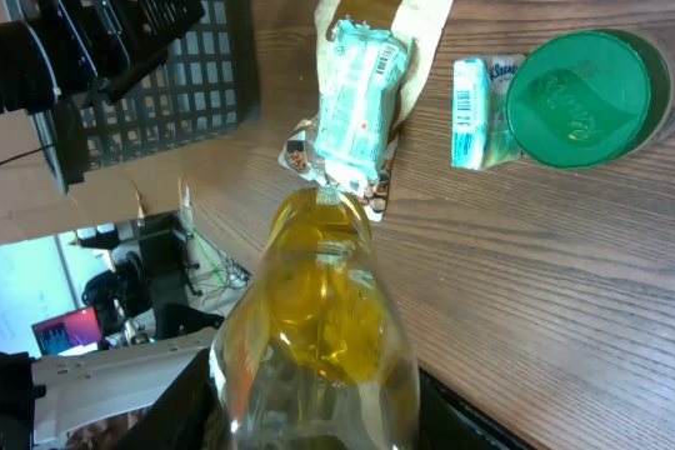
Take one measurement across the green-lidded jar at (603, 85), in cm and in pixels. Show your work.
Real size ≈ 5.9 cm
Edge pixels: (589, 31), (621, 156)
Size in the image = √((621 − 589)² + (156 − 31)²) = 129 px
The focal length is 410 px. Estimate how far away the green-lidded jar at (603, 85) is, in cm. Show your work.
Depth = focal length × real size / size in the image = 410 × 5.9 / 129 = 18.8 cm
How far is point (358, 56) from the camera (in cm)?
35.7
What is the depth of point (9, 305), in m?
3.254
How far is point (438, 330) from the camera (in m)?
0.418
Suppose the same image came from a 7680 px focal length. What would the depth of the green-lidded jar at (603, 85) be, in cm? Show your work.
Depth = focal length × real size / size in the image = 7680 × 5.9 / 129 = 351.3 cm
